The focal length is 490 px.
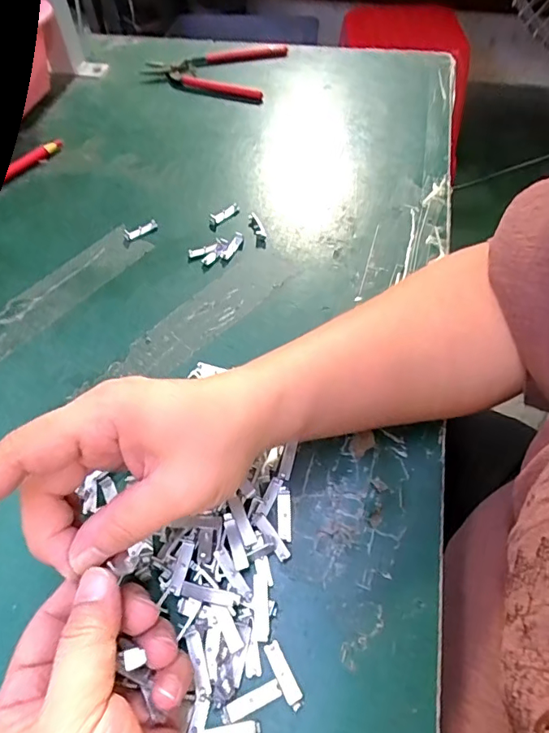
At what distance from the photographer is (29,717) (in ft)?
0.571

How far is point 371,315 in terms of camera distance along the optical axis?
0.880 ft

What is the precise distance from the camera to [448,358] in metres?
0.259

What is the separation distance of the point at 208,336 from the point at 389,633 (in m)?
0.214

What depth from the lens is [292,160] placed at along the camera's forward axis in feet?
1.525

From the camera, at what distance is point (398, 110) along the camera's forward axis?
0.514 meters

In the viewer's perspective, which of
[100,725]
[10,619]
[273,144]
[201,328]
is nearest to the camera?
[100,725]

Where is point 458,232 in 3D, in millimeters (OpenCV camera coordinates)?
(627, -455, 1655)

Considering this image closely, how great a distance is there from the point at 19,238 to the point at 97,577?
0.322m

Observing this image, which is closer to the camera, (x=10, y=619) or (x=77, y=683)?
(x=77, y=683)

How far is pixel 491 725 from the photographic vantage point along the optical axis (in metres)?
0.229

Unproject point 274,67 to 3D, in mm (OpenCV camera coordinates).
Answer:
(0, -343, 558)

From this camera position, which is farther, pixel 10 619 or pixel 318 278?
pixel 318 278

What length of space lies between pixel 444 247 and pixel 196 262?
19.9 cm

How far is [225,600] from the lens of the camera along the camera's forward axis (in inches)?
9.48

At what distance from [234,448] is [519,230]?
0.643 ft

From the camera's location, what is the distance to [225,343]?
1.121ft

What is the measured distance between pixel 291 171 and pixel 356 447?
280 millimetres

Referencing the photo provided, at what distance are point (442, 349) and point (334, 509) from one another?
107 mm

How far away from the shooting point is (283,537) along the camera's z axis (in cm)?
26.3

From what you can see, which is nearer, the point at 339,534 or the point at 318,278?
the point at 339,534

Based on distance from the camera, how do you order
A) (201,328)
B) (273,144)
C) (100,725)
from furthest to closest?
(273,144)
(201,328)
(100,725)

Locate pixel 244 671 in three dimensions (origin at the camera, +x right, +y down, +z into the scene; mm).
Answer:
(-14, 144, 229)
